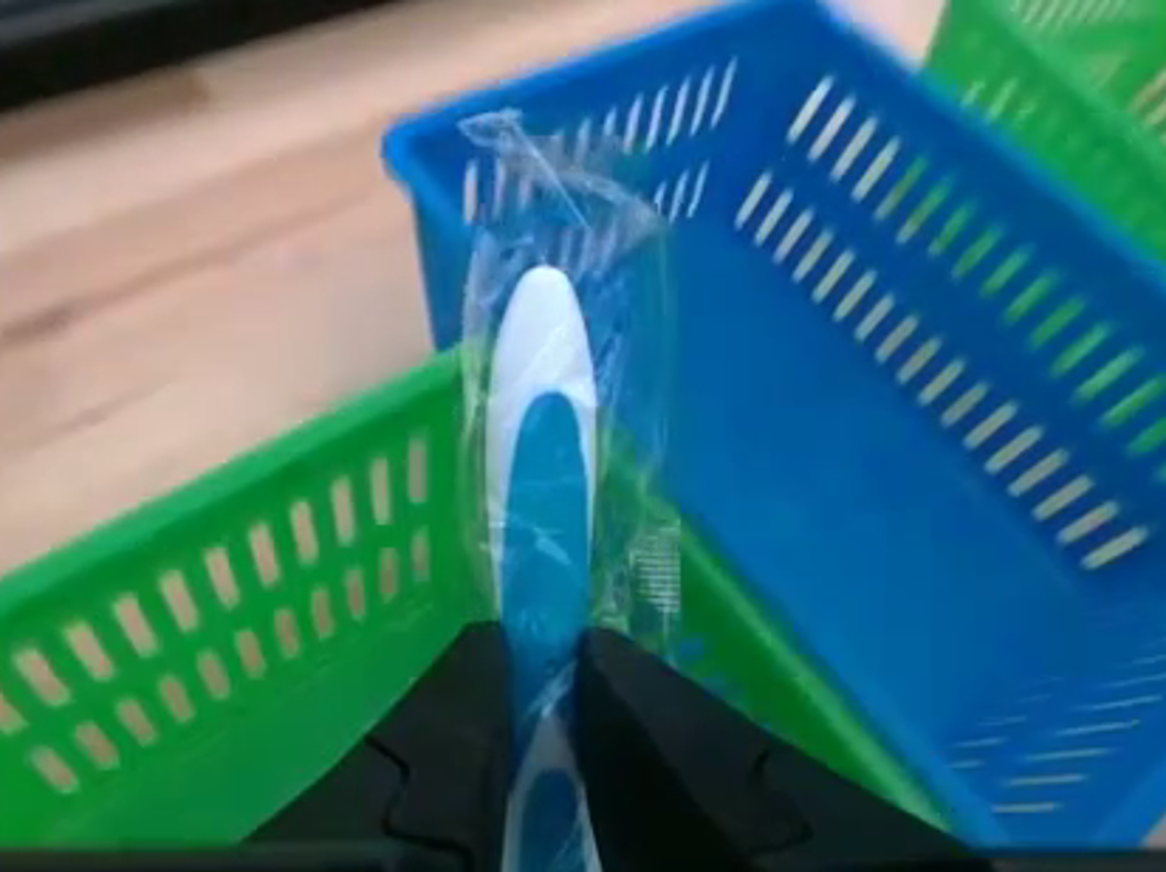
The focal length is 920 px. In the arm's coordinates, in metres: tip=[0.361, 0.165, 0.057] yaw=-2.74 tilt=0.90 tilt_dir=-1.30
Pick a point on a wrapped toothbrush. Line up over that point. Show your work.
Wrapped toothbrush: at (537, 483)
Where the gripper would land: (467, 801)
Error right in the image ≈ -0.003 m
Error up in the image ≈ 0.019 m
Image right, in the arm's axes = (cos(yaw), sin(yaw)) = (cos(-2.74), sin(-2.74)) = (-0.920, -0.391)
Image up, in the arm's axes = (-sin(yaw), cos(yaw)) = (0.391, -0.920)
Move = error right × image right + error up × image up = -0.003 × (-0.920, -0.391) + 0.019 × (0.391, -0.920) = (0.010, -0.016) m
Target = tip + move = (0.361, 0.165) + (0.010, -0.016) = (0.371, 0.149) m
Length of the move = √(0.010² + (-0.016)²) = 0.019 m
Lined up before the move (within 0.02 m)? 0.019 < 0.02, so yes
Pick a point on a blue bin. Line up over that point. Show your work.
Blue bin: at (1020, 565)
Where the gripper would land: (467, 801)
Error right in the image ≈ 0.121 m
Error up in the image ≈ 0.052 m
Image right, in the arm's axes = (cos(yaw), sin(yaw)) = (cos(-2.74), sin(-2.74)) = (-0.920, -0.391)
Image up, in the arm's axes = (-sin(yaw), cos(yaw)) = (0.391, -0.920)
Move = error right × image right + error up × image up = 0.121 × (-0.920, -0.391) + 0.052 × (0.391, -0.920) = (-0.091, -0.095) m
Target = tip + move = (0.361, 0.165) + (-0.091, -0.095) = (0.270, 0.070) m
Length of the move = √((-0.091)² + (-0.095)²) = 0.132 m
Lined up before the move (within 0.02 m)? 0.132 ≥ 0.02, so no
